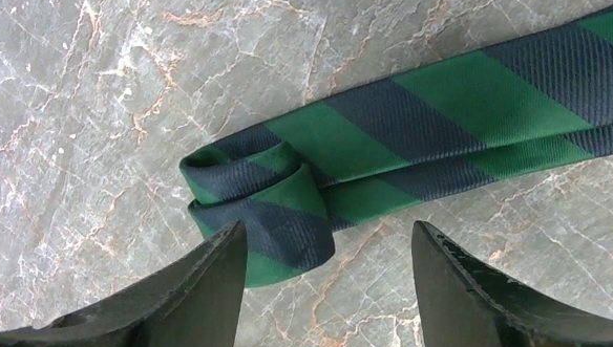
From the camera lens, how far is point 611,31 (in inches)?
4.87

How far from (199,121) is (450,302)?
0.469ft

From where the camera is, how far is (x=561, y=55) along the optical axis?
0.427 feet

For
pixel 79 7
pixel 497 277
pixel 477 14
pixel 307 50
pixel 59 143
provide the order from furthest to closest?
pixel 59 143, pixel 79 7, pixel 307 50, pixel 477 14, pixel 497 277

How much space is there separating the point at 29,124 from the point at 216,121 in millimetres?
121

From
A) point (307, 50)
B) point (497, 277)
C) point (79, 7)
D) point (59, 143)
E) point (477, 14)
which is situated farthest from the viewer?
point (59, 143)

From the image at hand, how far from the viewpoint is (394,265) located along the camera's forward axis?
7.21 inches

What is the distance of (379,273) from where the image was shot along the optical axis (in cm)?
18.7

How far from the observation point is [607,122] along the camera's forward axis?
0.420 feet

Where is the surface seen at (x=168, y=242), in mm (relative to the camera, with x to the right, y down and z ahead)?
(-69, 35, 232)

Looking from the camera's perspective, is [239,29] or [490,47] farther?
[239,29]

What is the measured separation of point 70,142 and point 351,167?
0.523ft

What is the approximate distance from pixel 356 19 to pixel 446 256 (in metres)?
0.10

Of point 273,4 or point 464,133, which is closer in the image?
point 464,133

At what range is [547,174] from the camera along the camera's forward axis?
15.1 cm

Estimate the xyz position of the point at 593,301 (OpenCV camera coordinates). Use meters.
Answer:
(0.102, 0.046, 0.154)

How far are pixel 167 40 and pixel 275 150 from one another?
0.08 metres

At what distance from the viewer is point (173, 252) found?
0.23 meters

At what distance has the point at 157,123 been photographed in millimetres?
216

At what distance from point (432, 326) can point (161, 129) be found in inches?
6.08

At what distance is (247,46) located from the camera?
0.615 ft

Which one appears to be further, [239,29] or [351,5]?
[239,29]

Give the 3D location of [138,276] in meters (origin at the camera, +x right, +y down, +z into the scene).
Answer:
(-0.090, 0.055, 0.248)
